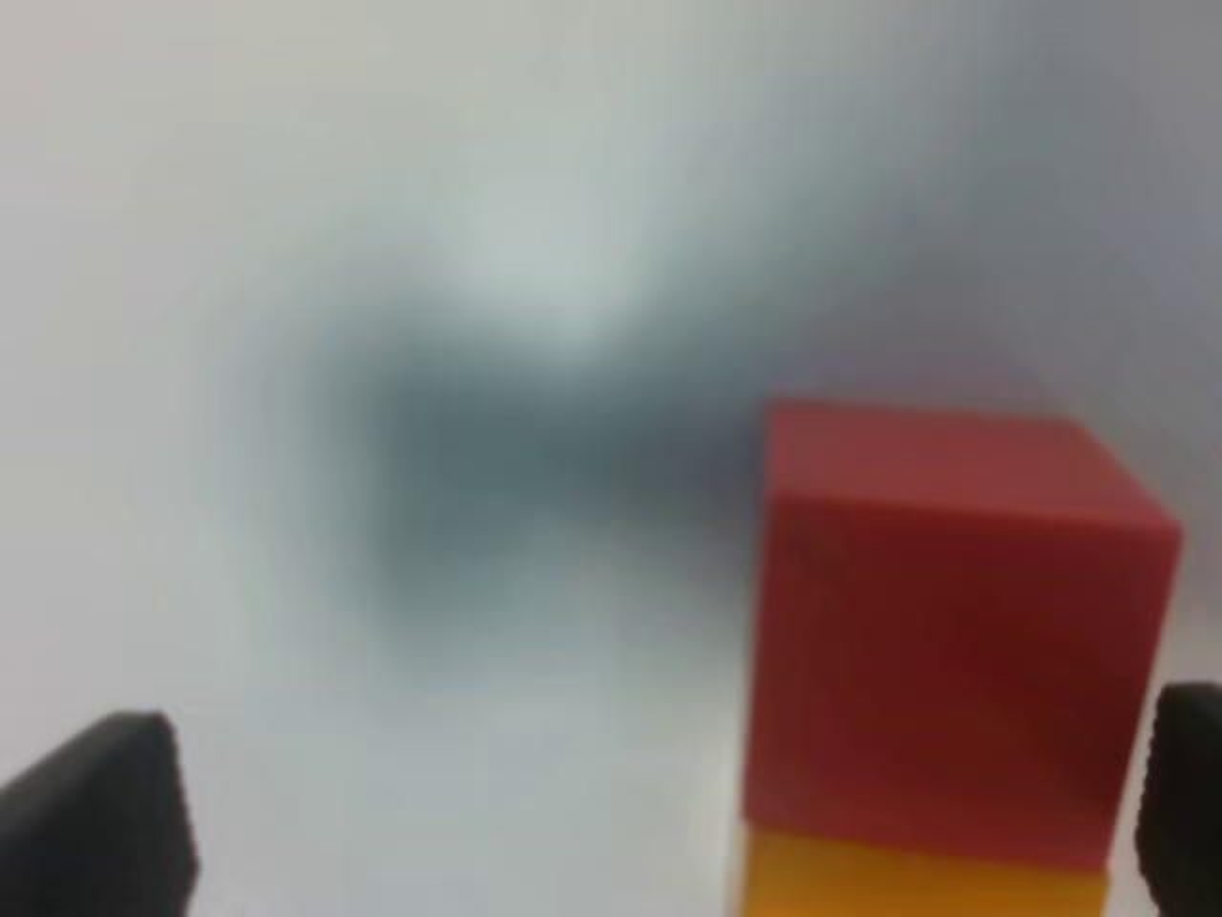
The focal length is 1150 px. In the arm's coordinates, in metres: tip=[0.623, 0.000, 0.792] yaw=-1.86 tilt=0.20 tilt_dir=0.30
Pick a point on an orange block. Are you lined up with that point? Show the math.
Orange block: pixel (917, 883)
Where the gripper would land: (675, 603)
Error right in the image ≈ 0.028 m
Error up in the image ≈ -0.018 m
Image right, in the arm's axes = (cos(yaw), sin(yaw)) = (cos(-1.86), sin(-1.86)) = (-0.285, -0.958)
Image up, in the arm's axes = (-sin(yaw), cos(yaw)) = (0.958, -0.285)
Move = error right × image right + error up × image up = 0.028 × (-0.285, -0.958) + (-0.018) × (0.958, -0.285) = (-0.025, -0.022) m
New position = tip + move = (0.623, 0.000) + (-0.025, -0.022) = (0.598, -0.022) m
Distance to move = √((-0.025)² + (-0.022)²) = 0.033 m
Lined up (within 0.02 m)? 0.033 ≥ 0.02, so no
